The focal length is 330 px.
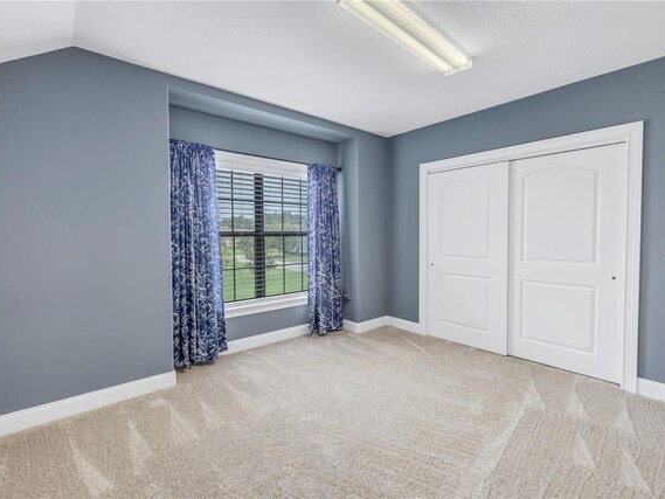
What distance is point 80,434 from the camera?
6.74ft

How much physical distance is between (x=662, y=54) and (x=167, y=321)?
4.25 meters

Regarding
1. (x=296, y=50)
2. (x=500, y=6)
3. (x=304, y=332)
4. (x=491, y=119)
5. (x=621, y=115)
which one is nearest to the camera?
(x=500, y=6)

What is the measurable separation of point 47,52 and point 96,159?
712 mm

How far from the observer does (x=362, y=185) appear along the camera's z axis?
423 cm

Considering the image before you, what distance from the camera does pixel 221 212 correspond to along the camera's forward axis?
347 centimetres

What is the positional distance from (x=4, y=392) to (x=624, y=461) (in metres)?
3.69

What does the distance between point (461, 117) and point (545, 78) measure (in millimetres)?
955

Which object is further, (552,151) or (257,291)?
(257,291)

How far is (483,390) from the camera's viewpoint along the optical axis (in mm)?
2702

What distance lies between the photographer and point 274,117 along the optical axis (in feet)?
11.0

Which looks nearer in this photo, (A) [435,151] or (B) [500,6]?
(B) [500,6]

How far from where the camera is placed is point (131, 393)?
2.50 meters

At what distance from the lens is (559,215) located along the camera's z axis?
3.09 m

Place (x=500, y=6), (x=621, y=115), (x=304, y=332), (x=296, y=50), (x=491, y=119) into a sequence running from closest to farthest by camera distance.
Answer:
(x=500, y=6)
(x=296, y=50)
(x=621, y=115)
(x=491, y=119)
(x=304, y=332)

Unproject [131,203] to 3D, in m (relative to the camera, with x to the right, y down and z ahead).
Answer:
(-1.55, -0.35, 2.50)

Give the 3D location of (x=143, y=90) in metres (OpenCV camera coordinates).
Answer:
(-1.48, -1.23, 2.53)

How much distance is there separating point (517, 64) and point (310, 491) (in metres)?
3.15

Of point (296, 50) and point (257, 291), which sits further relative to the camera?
point (257, 291)

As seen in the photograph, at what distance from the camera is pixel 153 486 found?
5.40 ft

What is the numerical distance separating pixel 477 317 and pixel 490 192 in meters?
1.36

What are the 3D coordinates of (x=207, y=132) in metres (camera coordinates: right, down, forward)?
(-1.26, -1.17, 3.27)

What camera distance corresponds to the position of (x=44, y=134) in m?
2.14
